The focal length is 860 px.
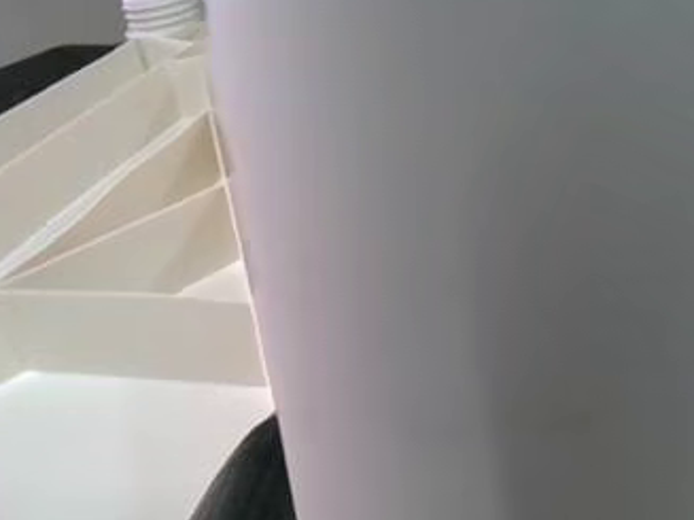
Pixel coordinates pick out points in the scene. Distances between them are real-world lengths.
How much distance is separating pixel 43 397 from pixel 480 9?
0.994 ft

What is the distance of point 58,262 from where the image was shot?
321 millimetres

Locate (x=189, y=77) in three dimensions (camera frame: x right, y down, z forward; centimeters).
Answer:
(-8.6, -10.1, 50.6)

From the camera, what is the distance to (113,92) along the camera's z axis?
497mm

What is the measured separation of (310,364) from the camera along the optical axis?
5.4cm

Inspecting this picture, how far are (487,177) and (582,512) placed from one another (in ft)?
0.068

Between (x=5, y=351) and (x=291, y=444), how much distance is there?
0.973 feet

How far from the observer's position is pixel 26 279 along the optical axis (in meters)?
0.318

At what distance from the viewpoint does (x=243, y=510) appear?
6.5cm

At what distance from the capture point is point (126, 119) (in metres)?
0.478

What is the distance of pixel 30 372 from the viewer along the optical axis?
0.335 meters

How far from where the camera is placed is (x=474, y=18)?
0.046m

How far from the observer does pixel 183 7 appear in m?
0.539

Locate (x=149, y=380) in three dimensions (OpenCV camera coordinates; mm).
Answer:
(-69, 44, 312)

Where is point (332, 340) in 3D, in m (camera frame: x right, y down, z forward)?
(-0.001, 0.005, 0.053)

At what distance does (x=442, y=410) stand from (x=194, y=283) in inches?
11.98

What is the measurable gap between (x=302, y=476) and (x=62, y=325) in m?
0.275
